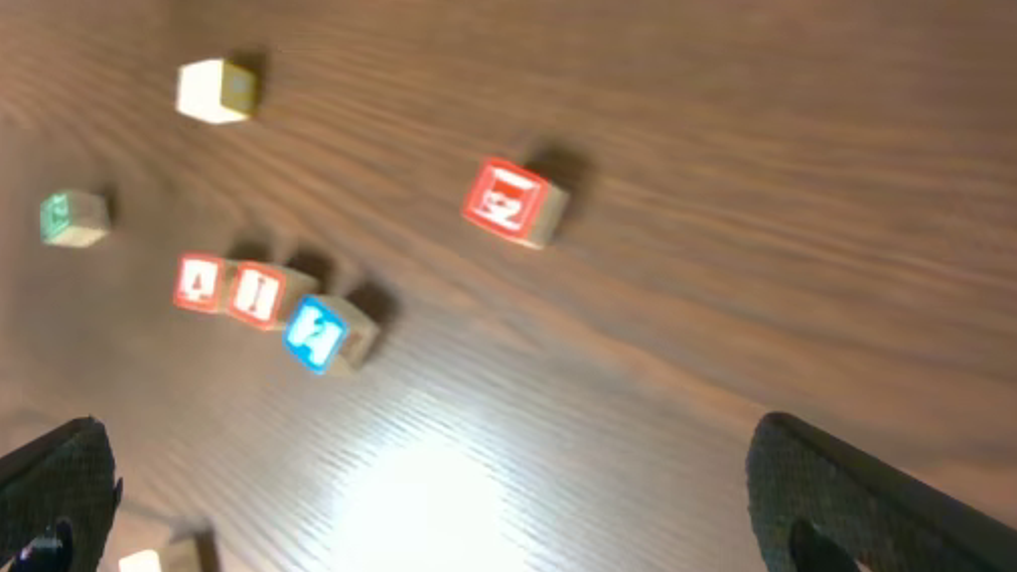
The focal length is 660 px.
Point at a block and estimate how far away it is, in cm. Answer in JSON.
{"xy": [514, 206], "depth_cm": 28.5}
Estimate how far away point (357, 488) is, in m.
0.338
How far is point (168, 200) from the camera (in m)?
0.438
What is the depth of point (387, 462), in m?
0.331
